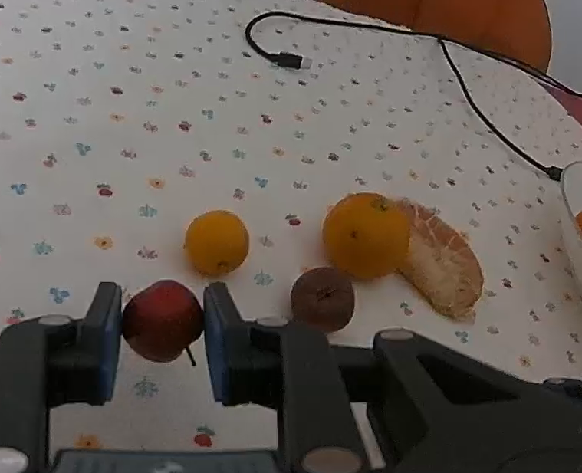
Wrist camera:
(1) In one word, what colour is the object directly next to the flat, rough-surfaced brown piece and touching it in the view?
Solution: Orange
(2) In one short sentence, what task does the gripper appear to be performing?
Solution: The gripper appears to be grasping a small red fruit-like object.
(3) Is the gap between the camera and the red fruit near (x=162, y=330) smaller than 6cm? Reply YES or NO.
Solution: NO.
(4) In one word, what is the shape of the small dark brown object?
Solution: Round
